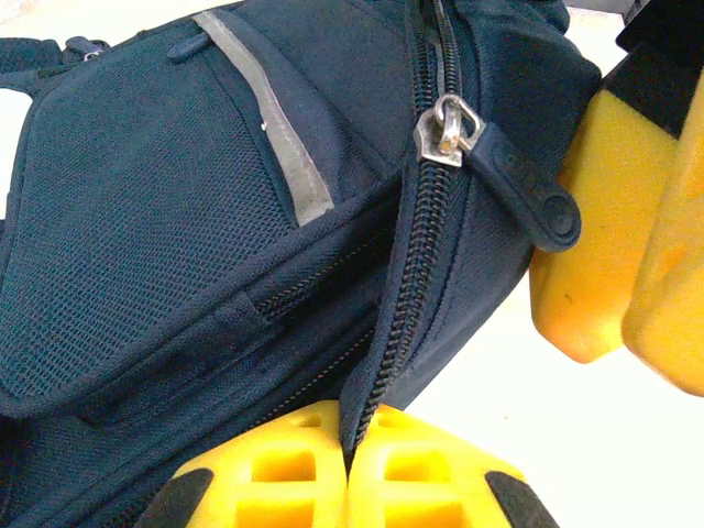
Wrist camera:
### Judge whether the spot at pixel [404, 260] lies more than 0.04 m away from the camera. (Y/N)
Y

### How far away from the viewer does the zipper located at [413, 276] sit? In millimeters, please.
85 mm

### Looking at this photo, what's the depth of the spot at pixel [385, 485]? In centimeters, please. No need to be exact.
6 cm

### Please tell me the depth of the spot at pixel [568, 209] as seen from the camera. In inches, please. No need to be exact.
4 in

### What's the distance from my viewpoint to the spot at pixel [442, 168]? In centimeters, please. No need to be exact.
9 cm

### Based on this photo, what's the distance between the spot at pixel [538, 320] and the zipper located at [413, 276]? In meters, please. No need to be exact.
0.04 m

